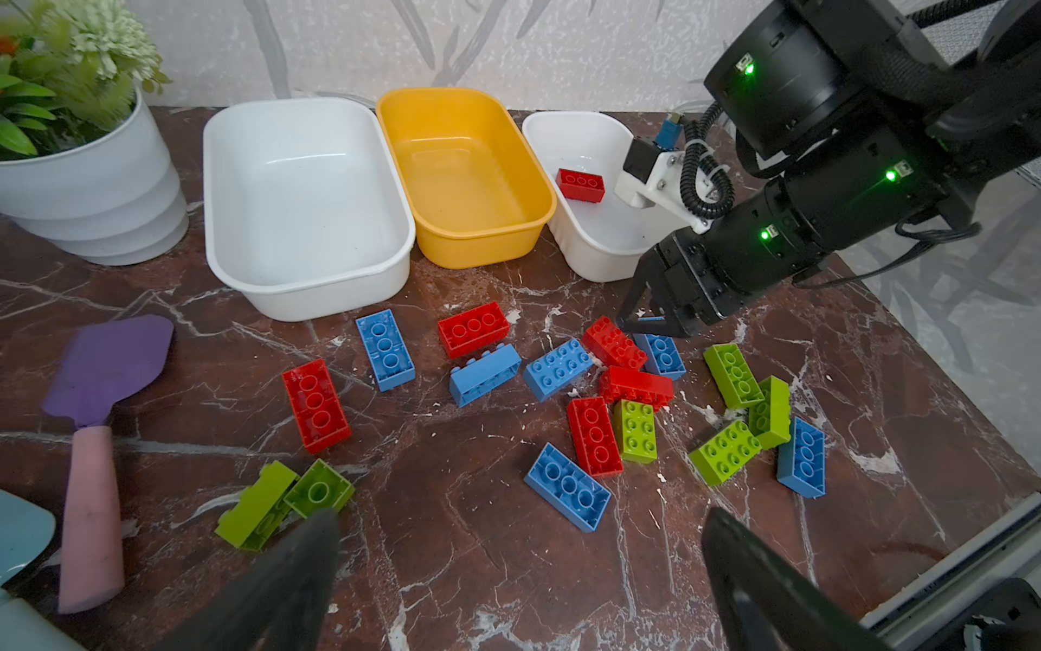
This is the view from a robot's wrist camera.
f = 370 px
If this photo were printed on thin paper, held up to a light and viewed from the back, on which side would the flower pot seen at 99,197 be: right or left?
right

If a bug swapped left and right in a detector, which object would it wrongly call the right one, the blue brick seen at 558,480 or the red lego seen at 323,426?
the red lego

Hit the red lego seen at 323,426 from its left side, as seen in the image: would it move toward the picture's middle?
yes

